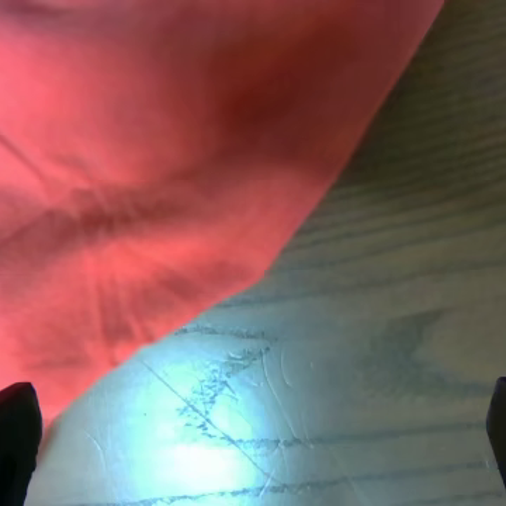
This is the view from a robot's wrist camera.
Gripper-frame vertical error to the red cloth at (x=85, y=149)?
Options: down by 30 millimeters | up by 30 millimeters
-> up by 30 millimeters
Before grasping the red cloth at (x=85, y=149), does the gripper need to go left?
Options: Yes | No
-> Yes
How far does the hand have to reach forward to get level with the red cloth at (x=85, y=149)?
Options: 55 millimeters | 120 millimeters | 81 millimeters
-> 120 millimeters
